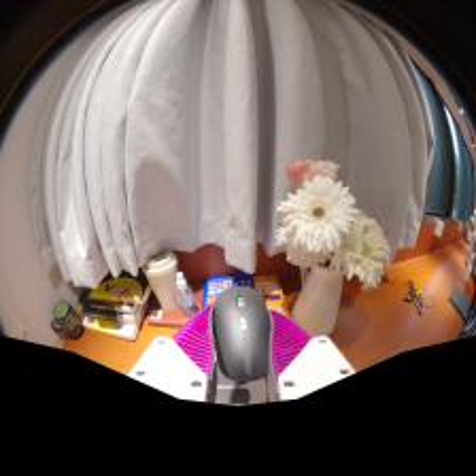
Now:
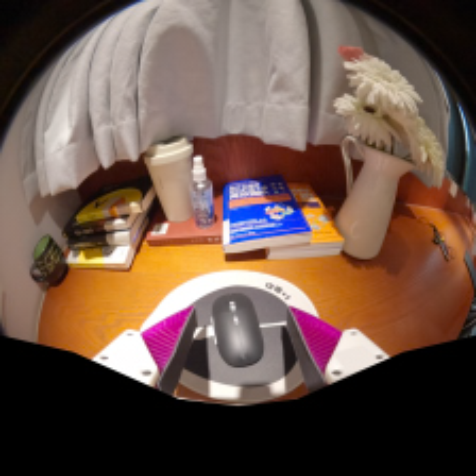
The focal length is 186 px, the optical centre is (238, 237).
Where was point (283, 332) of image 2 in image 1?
[237, 391]
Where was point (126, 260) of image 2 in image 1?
[132, 334]
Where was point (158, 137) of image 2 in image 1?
[150, 253]
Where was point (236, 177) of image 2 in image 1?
[215, 273]
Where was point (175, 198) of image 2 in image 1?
[166, 296]
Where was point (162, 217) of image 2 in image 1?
[158, 306]
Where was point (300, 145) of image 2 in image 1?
[249, 270]
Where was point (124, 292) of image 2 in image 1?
[131, 356]
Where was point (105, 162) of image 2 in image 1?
[114, 273]
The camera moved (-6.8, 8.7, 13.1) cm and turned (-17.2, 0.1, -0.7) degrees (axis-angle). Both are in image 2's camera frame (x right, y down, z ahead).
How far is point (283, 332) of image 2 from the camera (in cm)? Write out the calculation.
Same point in image 1: (237, 391)
Lens distortion: too large to triangulate
Estimated depth ≈ 22.8 cm
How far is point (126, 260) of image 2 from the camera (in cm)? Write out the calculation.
Same point in image 1: (132, 334)
Lens distortion: too large to triangulate
Estimated depth ≈ 30.2 cm
